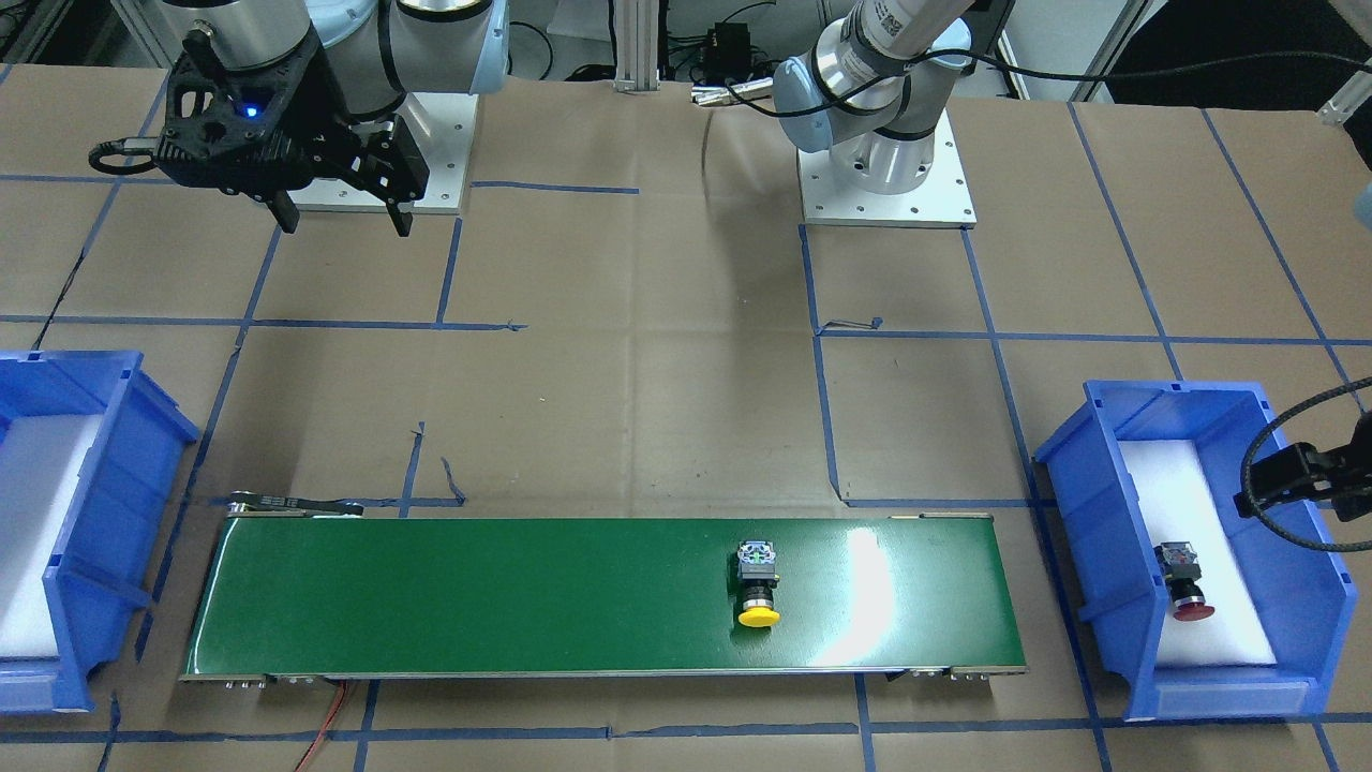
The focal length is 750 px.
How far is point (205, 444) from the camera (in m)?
0.86
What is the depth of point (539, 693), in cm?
74.7
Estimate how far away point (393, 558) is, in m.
0.74
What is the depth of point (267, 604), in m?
0.71
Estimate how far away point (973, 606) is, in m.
0.74
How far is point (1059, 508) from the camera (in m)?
0.87
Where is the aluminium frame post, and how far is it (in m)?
(637, 21), 1.088 m
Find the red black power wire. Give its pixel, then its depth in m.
(333, 714), 0.727 m
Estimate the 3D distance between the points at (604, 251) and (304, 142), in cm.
56.0
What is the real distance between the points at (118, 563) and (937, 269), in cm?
102.4
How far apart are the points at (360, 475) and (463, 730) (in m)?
0.31
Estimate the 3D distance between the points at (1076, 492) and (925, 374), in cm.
22.6
